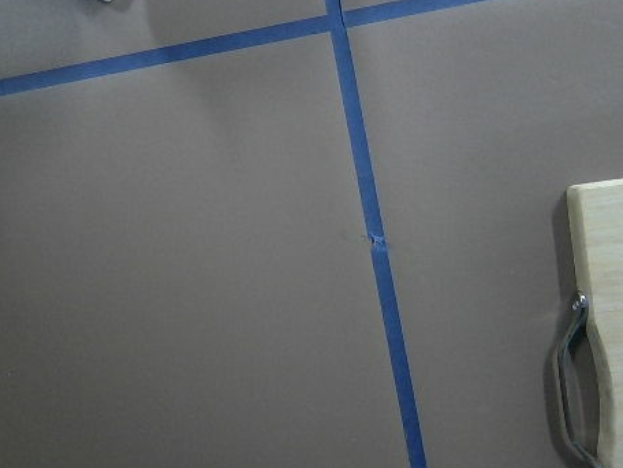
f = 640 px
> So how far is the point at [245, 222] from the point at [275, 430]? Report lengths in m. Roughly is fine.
Somewhere around 0.13 m.
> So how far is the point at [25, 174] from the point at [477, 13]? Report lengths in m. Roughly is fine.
Somewhere around 0.29 m.
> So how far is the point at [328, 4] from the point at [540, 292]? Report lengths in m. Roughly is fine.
Somewhere around 0.21 m.
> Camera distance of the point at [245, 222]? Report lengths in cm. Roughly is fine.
Estimated at 38 cm.
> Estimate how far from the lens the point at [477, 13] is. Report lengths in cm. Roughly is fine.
Depth: 37 cm.
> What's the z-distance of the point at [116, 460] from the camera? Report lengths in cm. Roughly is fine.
Looks like 39 cm.
